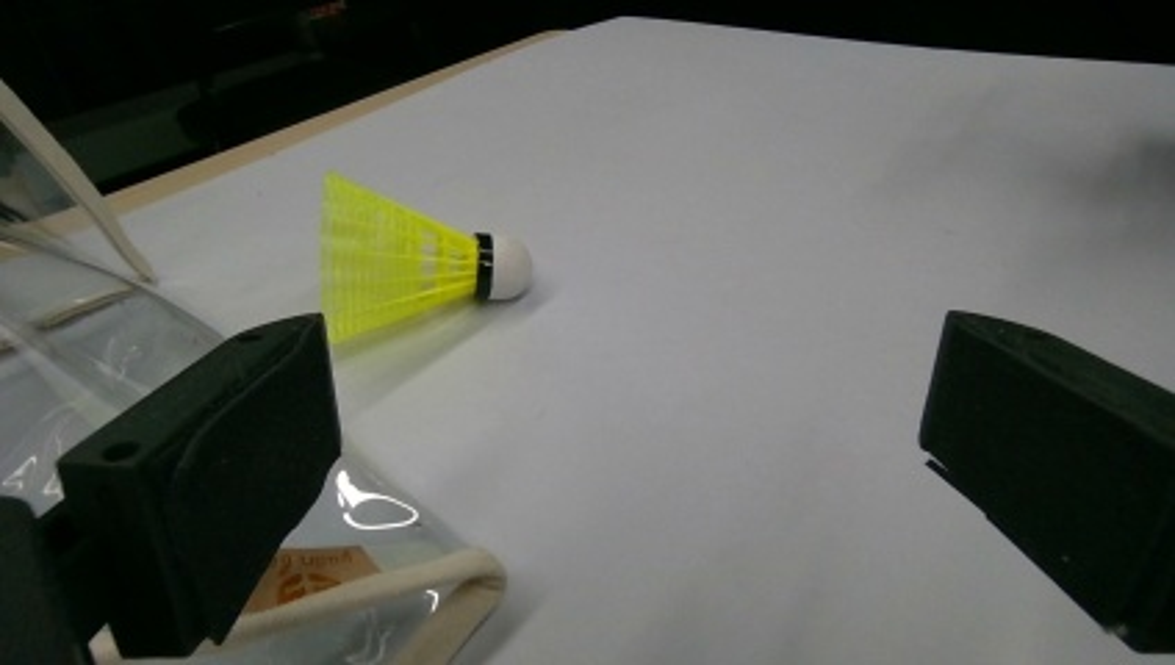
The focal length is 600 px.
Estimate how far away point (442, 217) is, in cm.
31.0
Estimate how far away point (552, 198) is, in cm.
31.9
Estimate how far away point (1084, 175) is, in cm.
30.5
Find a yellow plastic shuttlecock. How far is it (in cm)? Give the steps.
Pixel: (405, 264)
Edge pixels: (322, 257), (527, 257)
Span in pixels = 527 − 322 = 205 px
True span ≈ 7.6 cm
Distance from the camera = focal length × true span / span in pixels = 600 × 7.6 / 205 = 22.2 cm
